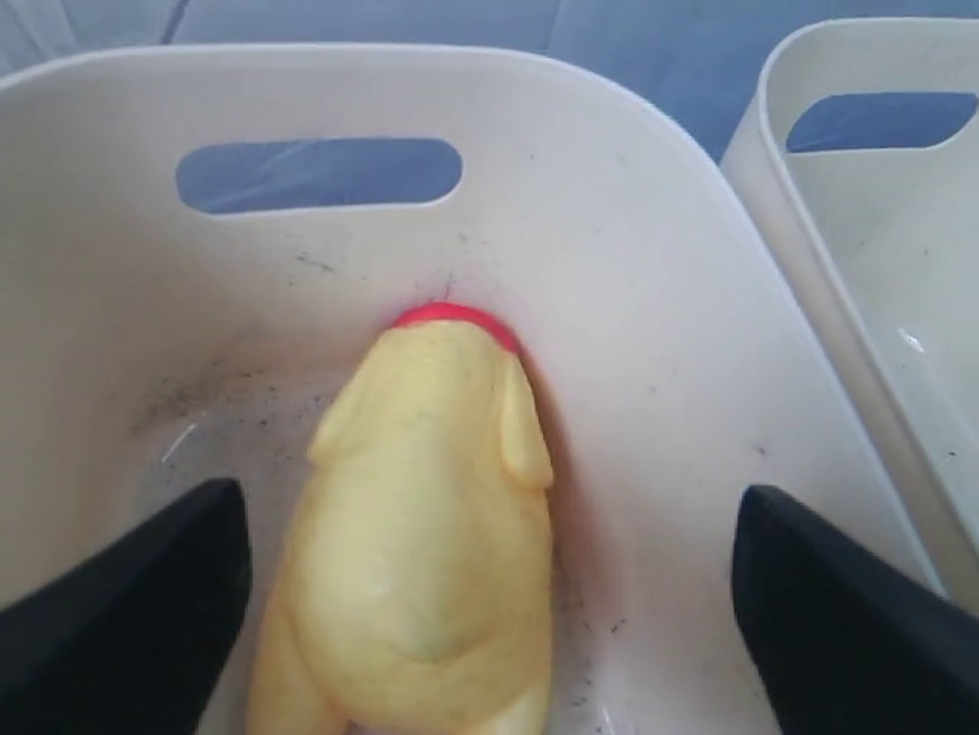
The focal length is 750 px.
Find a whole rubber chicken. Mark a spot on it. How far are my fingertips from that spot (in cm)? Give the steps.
Where the fingertips would meet: pixel (498, 534), depth ≈ 12.0 cm
Whole rubber chicken: pixel (406, 623), depth ≈ 17.9 cm
Ahead = object depth - fingertip depth = 17.9 - 12.0 = 5.9 cm
Right of the fingertips ≈ -2.1 cm
Down from the fingertips ≈ 3.7 cm
Total distance = √(ahead² + right² + down²) = √(5.9² + (-2.1)² + 3.7²) = 7.3 cm
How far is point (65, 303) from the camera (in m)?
0.18
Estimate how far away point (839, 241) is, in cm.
32.3
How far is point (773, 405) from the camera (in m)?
0.17
